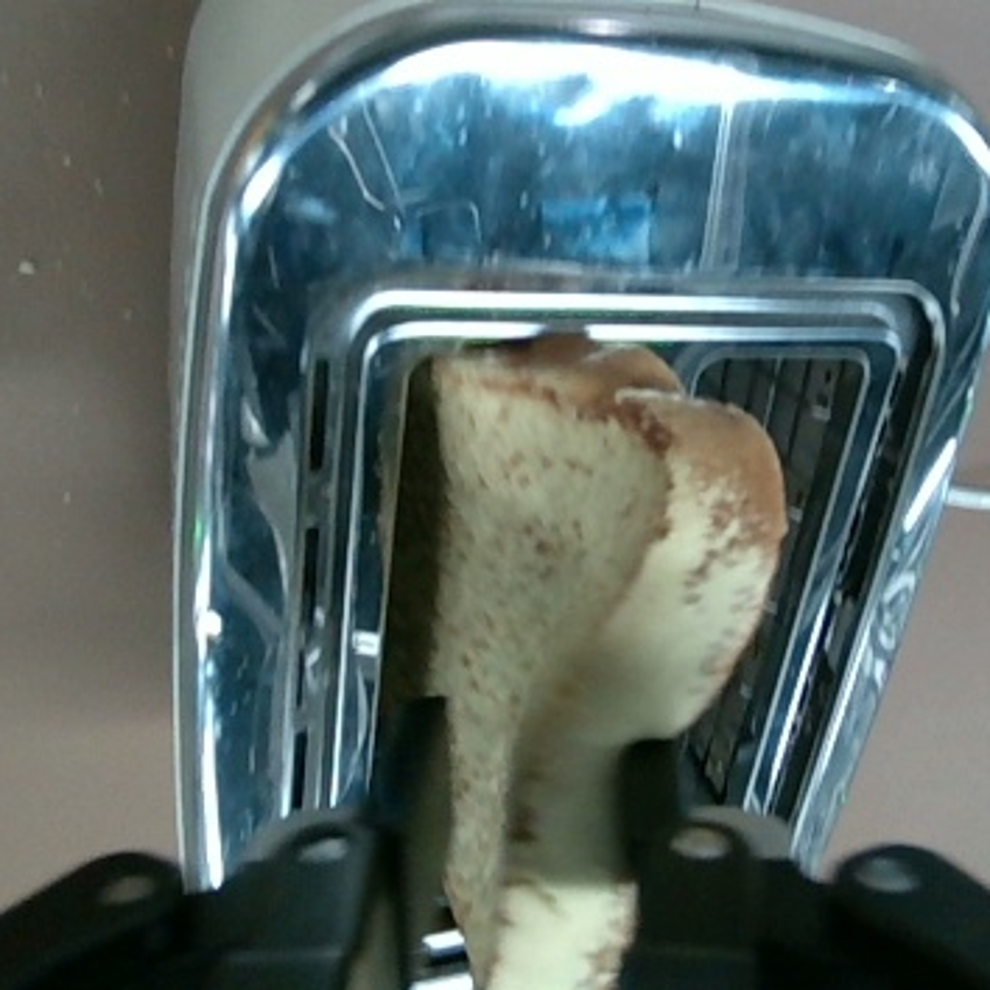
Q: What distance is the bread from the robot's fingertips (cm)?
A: roughly 4.4 cm
